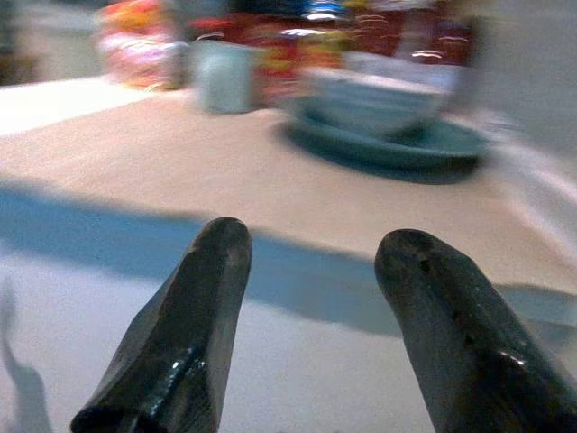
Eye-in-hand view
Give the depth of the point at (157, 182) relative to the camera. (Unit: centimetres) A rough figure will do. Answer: It's 22 cm away.
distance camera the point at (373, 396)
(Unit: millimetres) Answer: It's 246 mm away.
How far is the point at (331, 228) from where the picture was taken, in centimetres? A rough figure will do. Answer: It's about 19 cm away.
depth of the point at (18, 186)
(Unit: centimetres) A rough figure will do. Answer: 21 cm or so.
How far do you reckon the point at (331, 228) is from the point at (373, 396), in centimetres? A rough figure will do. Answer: I get 13 cm.
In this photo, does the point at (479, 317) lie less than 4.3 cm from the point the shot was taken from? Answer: no
